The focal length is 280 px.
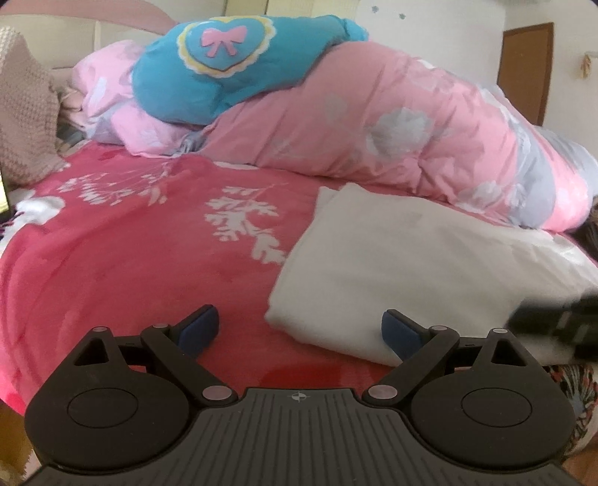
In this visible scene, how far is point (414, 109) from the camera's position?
366 mm

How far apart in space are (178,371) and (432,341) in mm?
83

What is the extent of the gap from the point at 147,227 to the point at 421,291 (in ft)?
0.737

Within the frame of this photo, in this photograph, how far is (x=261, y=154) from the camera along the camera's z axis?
1.421ft

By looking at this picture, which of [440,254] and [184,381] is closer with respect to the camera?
[184,381]

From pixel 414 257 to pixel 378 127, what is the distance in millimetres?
258

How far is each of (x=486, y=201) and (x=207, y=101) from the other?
529mm

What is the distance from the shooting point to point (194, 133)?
42.0 cm

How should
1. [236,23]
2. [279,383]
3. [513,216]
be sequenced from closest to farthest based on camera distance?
1. [279,383]
2. [236,23]
3. [513,216]

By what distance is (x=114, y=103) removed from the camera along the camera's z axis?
15.64 inches

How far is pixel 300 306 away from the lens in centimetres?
14.9

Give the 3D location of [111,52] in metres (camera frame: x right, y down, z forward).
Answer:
(-0.450, -0.460, 0.433)

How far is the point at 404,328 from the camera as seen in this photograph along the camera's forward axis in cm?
11.1

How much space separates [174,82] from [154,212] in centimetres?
23.3

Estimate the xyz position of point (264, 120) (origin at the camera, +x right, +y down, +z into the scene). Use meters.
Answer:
(-0.050, -0.186, 0.392)

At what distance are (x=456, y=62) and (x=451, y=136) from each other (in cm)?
282.7

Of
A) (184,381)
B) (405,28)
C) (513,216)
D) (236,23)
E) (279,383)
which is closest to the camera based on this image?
(184,381)

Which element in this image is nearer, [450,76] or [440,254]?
[440,254]

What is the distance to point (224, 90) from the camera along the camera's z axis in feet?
1.190

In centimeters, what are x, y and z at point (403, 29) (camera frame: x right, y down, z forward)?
(105.7, -213.8, 201.7)

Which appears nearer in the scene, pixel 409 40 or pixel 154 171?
pixel 154 171

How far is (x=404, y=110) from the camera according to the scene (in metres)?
0.368

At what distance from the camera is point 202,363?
12.0cm
